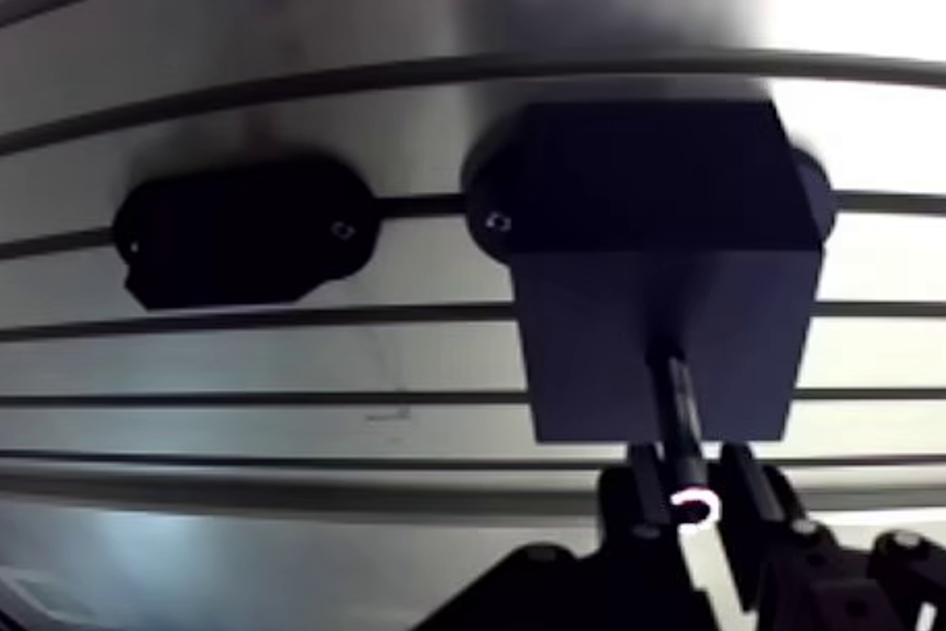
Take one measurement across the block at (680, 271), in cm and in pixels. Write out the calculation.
True size ≈ 7.4 cm
Endpoints: (510, 271), (820, 271)
Size in the image = 820 - 510 = 310 px
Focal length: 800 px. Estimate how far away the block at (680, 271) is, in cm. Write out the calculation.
Distance from the camera = focal length × true size / size in the image = 800 × 7.4 / 310 = 19.1 cm
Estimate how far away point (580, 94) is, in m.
0.223
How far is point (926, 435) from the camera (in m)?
0.338
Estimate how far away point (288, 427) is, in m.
0.360
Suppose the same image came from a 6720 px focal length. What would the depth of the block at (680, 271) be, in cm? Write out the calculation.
Distance from the camera = focal length × true size / size in the image = 6720 × 7.4 / 310 = 160.4 cm
